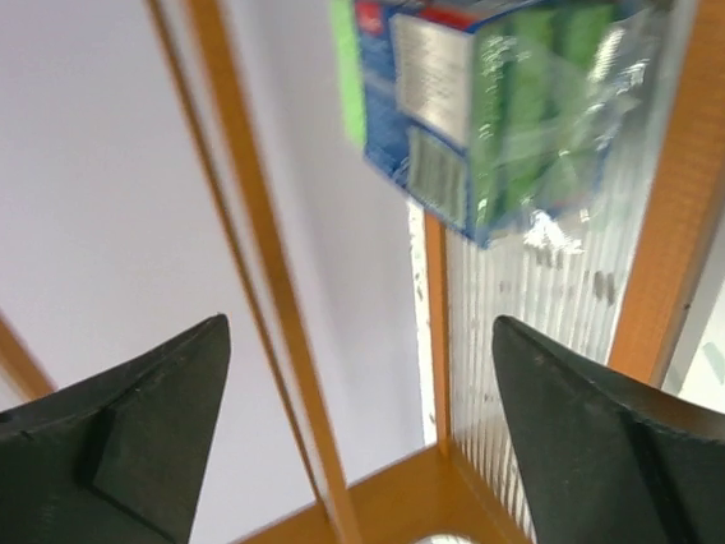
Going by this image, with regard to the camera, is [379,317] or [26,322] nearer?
[26,322]

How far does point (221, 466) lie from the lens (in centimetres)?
54.6

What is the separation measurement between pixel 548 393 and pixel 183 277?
350 mm

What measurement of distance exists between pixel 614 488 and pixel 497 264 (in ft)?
0.857

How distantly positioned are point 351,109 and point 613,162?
121 mm

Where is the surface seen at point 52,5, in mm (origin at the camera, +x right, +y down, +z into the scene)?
(-177, -152, 283)

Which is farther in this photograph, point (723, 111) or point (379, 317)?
point (379, 317)

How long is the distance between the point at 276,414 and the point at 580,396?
1.598ft

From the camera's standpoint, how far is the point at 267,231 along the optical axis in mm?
143

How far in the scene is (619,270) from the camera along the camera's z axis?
9.20 inches

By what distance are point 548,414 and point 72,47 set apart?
330mm

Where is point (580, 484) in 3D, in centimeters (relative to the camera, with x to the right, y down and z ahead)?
(4.0, 3.9, 9.1)

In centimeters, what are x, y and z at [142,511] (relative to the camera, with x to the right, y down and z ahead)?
(-4.1, 4.4, 9.2)

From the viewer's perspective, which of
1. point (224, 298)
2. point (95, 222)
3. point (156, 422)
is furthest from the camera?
point (224, 298)

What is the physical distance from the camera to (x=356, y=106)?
0.237 meters

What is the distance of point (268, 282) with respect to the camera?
0.496ft

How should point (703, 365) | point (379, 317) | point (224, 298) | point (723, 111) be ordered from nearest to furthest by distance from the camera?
point (723, 111) → point (703, 365) → point (224, 298) → point (379, 317)

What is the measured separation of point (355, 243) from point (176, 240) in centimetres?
17.3

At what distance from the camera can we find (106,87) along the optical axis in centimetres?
31.5

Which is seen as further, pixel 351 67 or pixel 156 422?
pixel 351 67

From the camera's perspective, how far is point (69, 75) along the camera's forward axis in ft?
0.990

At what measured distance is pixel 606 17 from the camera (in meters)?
0.148

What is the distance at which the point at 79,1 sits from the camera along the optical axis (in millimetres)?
289
